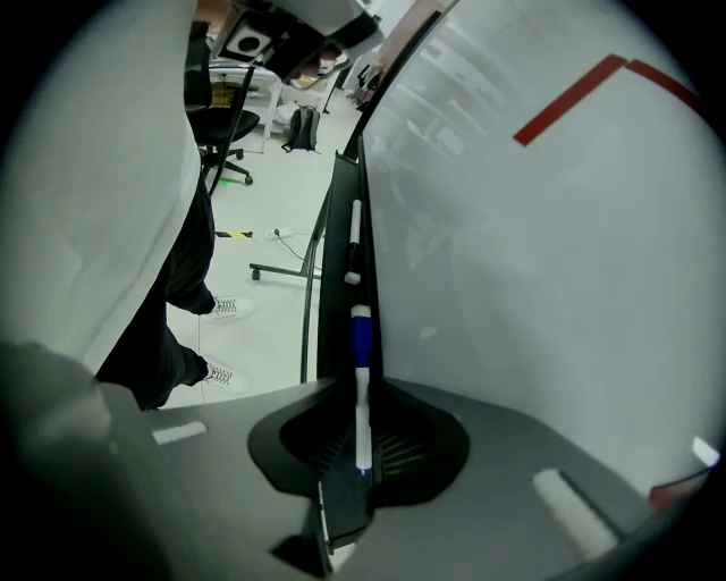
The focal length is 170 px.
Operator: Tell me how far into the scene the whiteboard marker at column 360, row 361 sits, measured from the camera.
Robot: 11.5 centimetres
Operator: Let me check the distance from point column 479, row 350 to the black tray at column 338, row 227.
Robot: 15.7 centimetres
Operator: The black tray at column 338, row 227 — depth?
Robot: 16.8 centimetres
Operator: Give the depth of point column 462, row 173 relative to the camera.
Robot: 7.8 centimetres
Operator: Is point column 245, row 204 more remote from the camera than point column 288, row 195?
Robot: no
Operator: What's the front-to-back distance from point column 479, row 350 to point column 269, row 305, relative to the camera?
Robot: 85.7 centimetres
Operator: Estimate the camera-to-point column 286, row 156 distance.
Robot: 136.1 centimetres
